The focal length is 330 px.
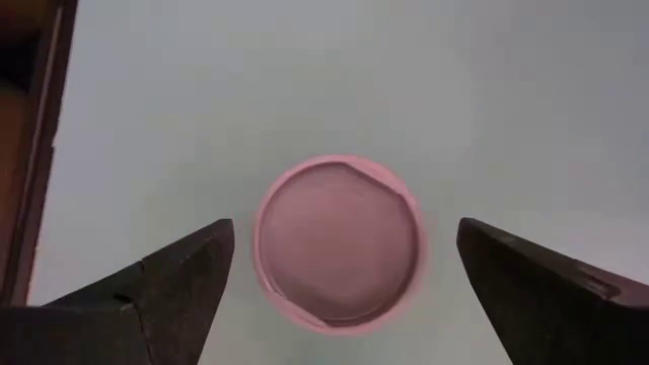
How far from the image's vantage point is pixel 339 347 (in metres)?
0.163

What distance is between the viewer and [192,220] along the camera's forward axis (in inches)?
6.85

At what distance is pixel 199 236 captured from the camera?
0.090 metres

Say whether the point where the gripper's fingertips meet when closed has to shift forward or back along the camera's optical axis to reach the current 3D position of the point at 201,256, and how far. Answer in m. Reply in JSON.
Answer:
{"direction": "back", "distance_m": 0.026}

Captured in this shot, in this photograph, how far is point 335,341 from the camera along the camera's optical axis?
16.3cm

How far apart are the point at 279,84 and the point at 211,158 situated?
0.181 feet

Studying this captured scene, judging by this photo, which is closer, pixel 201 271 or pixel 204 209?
pixel 201 271

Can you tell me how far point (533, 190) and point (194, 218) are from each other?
0.179 meters

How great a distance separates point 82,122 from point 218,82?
79 millimetres

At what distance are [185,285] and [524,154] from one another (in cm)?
17.6

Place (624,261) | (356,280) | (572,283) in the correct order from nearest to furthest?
(572,283), (356,280), (624,261)

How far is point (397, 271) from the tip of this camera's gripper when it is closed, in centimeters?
2.1

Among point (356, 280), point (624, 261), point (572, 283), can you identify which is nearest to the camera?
point (572, 283)

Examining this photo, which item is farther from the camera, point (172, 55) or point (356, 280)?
point (172, 55)

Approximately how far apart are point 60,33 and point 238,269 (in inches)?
6.80

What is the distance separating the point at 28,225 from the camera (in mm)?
175

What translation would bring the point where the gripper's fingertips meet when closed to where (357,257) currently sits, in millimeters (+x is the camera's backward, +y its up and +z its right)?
(-9, -8, 2)

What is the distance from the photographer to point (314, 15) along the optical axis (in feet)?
0.622

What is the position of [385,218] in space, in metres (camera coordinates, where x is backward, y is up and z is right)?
(-0.119, -0.013, 0.023)

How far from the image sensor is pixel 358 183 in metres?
0.120

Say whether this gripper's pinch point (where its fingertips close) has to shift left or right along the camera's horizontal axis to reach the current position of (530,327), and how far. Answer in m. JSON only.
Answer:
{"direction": "right", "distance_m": 0.038}

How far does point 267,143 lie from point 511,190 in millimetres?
132

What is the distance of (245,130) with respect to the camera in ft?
0.593

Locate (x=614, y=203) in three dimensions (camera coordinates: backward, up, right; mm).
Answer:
(-170, -11, 152)

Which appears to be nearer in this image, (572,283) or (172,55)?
(572,283)

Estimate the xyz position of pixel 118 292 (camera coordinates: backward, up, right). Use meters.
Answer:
(-0.061, -0.021, -0.038)

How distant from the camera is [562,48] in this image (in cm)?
18.3
